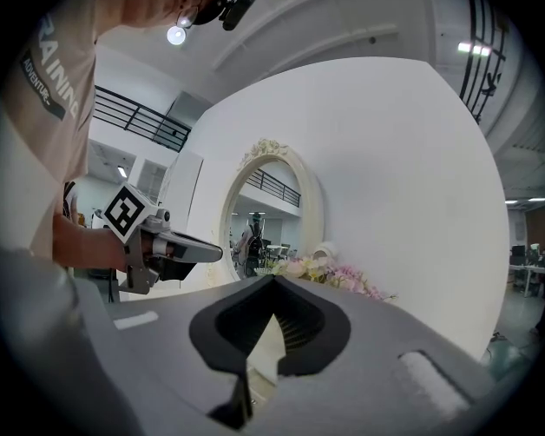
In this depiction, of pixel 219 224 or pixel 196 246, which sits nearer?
pixel 196 246

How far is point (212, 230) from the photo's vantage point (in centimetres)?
68.8

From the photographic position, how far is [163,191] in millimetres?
1253

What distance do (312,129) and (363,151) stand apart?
208 millimetres

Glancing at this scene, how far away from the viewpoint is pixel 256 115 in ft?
2.40

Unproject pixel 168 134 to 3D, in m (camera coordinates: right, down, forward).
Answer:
(-3.036, -2.406, 2.840)

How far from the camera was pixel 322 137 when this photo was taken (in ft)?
1.29

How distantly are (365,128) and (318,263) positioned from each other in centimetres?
43.1

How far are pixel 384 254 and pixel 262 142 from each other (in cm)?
58.7

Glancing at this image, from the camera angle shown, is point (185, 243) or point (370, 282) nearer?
point (185, 243)

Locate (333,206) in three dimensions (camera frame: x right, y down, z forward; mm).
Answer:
(173, -33, 351)

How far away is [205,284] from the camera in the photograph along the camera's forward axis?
0.67 meters

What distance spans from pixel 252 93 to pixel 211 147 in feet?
2.14

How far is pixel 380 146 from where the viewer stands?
28.3cm

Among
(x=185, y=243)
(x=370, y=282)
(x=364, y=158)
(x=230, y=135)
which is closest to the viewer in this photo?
(x=185, y=243)

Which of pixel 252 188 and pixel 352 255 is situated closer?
pixel 352 255

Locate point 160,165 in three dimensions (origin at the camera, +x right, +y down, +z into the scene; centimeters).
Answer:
(-278.0, -127.0, 253.6)

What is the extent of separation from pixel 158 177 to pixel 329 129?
468.0cm

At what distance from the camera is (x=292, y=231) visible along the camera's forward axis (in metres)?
0.41

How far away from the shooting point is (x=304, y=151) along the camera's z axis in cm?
43.5

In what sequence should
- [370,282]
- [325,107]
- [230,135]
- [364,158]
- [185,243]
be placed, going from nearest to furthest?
[185,243] → [370,282] → [364,158] → [325,107] → [230,135]

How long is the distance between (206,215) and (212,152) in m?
0.65

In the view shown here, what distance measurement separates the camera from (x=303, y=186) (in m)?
0.38
